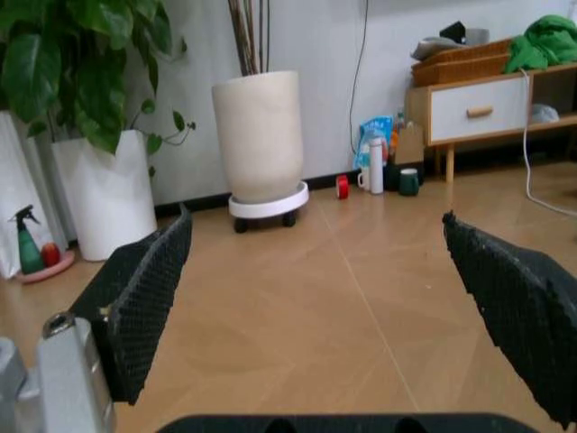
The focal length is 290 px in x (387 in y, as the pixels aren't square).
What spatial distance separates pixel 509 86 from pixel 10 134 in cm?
236.9

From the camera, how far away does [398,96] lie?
176.7 cm

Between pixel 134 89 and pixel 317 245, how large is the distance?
51.94 inches

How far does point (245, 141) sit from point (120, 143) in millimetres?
573

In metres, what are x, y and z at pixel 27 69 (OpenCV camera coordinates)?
(-0.941, -0.406, 1.034)

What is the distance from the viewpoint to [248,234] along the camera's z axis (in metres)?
1.359

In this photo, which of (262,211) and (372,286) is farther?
(262,211)

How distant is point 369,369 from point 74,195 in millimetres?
1336

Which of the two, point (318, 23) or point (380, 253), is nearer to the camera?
point (380, 253)

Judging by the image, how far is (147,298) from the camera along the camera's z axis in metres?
0.085

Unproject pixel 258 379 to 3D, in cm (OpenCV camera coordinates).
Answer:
(-6.2, 26.0, 62.6)

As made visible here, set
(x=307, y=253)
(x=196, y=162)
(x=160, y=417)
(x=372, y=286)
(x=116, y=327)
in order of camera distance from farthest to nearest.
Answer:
(x=196, y=162)
(x=307, y=253)
(x=372, y=286)
(x=160, y=417)
(x=116, y=327)

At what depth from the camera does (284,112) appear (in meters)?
1.255

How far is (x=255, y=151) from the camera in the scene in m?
1.245

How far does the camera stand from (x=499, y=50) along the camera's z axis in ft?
4.769

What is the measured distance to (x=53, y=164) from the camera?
58.33 inches

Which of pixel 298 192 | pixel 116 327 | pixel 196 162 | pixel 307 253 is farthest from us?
pixel 196 162

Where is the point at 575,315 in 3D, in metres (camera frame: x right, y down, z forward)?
(0.071, 0.018, 0.071)

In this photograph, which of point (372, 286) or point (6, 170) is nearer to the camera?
point (372, 286)

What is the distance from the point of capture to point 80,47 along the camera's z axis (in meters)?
1.154

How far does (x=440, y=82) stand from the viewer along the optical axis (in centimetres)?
149.4

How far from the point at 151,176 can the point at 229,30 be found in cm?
78.6

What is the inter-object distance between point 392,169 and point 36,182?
178.8 cm
